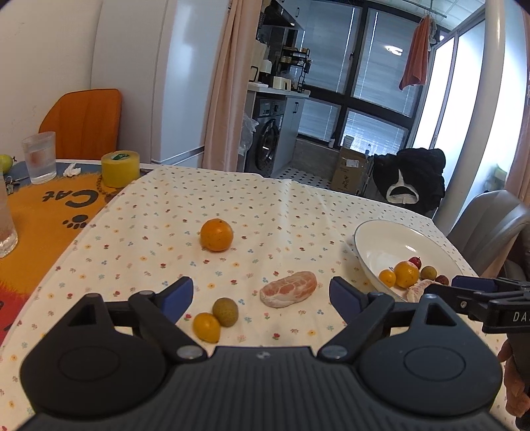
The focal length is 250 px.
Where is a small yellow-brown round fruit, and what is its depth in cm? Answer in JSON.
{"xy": [225, 310], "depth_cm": 21.4}
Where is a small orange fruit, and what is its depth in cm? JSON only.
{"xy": [391, 277], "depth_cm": 28.3}
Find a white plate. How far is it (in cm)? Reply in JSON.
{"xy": [383, 243], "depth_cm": 36.9}
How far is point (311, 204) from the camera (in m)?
0.47
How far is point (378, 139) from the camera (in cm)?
250.1
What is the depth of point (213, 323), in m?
0.20
